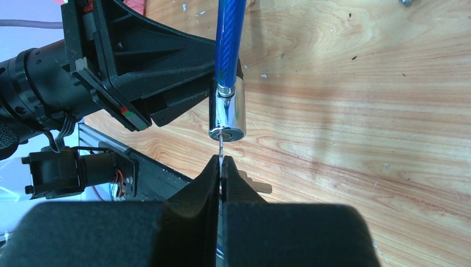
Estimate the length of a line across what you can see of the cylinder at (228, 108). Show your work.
Actual span ≈ 2.3 cm
Edge pixels: (209, 110), (245, 108)
Apparent span = √((245 − 209)² + (110 − 108)²) = 36 px
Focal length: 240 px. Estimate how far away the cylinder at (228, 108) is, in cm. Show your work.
Depth = focal length × actual span ÷ apparent span = 240 × 2.3 ÷ 36 = 15.3 cm
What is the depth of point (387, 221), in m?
0.17
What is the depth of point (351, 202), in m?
0.18
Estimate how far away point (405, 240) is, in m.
0.16
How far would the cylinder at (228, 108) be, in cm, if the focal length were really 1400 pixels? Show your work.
Depth = focal length × actual span ÷ apparent span = 1400 × 2.3 ÷ 36 = 89.4 cm
